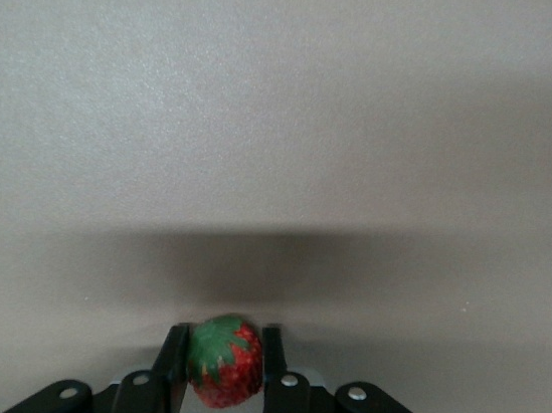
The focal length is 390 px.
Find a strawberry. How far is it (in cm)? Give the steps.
Pixel: (224, 361)
Endpoints: (224, 316), (224, 407)
Size in pixels = 407 - 316 = 91 px
True size ≈ 3.2 cm
Distance = focal length × true size / size in pixels = 390 × 3.2 / 91 = 13.7 cm
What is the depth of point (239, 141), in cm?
15.2
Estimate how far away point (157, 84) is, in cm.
14.8
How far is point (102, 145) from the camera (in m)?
0.15
